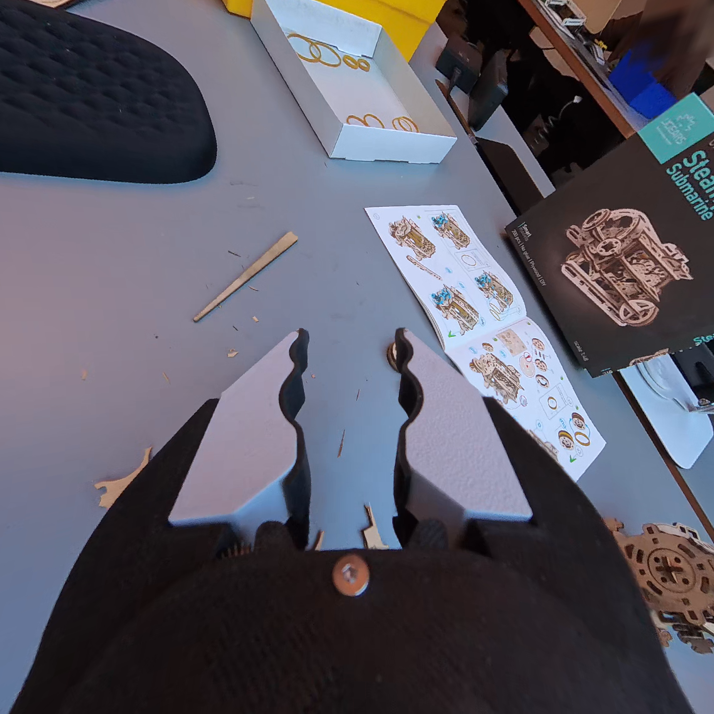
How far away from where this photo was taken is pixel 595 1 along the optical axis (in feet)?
4.611

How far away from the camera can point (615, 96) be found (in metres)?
1.358

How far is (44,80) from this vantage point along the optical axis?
17.9 cm

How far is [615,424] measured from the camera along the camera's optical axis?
335mm

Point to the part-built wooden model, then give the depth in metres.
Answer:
(675, 577), 0.200 metres

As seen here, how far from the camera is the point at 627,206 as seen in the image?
0.299 m

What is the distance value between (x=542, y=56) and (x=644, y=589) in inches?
84.68

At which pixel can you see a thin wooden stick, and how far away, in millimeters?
(247, 275), 208 millimeters

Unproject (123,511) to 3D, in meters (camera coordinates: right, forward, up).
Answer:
(-0.048, 0.063, -0.032)

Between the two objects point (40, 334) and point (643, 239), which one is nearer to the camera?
point (40, 334)

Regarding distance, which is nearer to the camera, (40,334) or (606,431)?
(40,334)

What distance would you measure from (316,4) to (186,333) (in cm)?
40.3

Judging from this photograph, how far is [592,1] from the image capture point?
1417 millimetres

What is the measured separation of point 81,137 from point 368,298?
0.198 metres

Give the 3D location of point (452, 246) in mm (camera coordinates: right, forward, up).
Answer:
(101, 331, 117)

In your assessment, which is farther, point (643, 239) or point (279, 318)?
point (643, 239)

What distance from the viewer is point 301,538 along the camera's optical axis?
0.164m

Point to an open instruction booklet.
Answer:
(487, 329)

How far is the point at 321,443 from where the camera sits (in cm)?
18.9

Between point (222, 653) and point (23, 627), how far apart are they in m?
0.140
